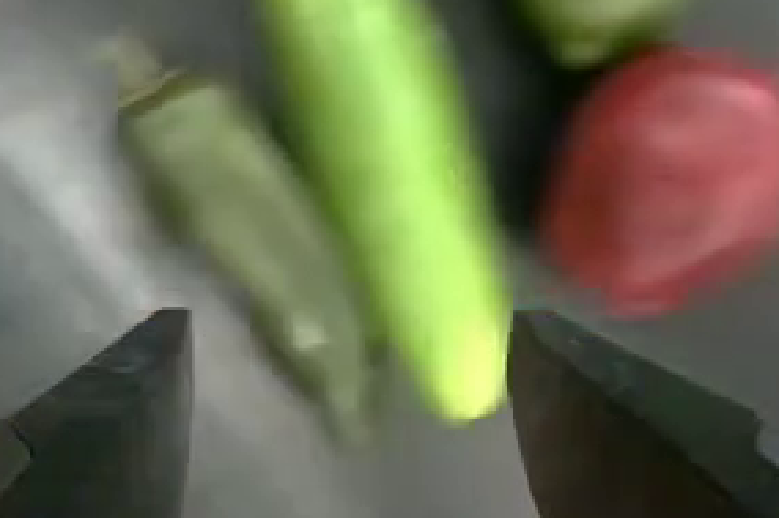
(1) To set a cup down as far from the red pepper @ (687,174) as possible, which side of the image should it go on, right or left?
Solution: left
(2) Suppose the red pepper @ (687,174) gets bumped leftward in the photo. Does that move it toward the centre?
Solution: yes
